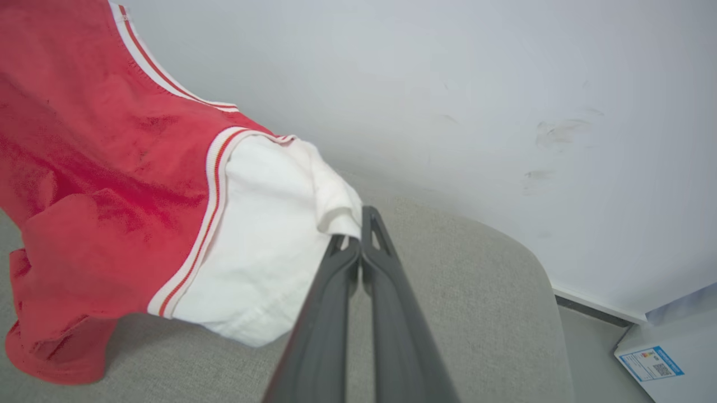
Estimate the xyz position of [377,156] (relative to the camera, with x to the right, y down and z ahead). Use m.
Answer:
(0.045, -0.090, 0.606)

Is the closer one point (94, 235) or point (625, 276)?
point (94, 235)

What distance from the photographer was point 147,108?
188 mm

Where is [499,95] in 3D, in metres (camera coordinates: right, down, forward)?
(0.239, -0.170, 0.453)

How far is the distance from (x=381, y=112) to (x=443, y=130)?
4.87 inches

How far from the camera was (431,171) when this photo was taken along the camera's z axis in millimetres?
589

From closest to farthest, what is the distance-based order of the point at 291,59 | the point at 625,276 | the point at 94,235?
the point at 94,235
the point at 291,59
the point at 625,276

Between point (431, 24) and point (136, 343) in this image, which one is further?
point (431, 24)

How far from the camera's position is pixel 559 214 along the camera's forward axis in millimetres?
562

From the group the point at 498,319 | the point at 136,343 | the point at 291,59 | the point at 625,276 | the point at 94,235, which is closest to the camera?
the point at 94,235

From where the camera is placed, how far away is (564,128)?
17.82 inches

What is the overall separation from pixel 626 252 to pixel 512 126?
1.348ft

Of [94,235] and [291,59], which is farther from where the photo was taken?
[291,59]

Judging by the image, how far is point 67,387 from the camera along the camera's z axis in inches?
7.94

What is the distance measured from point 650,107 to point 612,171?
0.396ft

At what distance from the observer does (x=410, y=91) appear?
1.621 ft

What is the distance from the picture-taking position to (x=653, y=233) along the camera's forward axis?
52.3 centimetres

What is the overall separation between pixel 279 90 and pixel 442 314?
516mm

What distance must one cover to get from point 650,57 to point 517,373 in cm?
46.0

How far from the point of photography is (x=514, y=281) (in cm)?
36.3

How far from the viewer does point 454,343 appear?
0.939ft

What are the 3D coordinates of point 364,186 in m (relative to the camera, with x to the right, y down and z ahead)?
(0.012, -0.017, 0.430)

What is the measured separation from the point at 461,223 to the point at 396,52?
30.3 cm
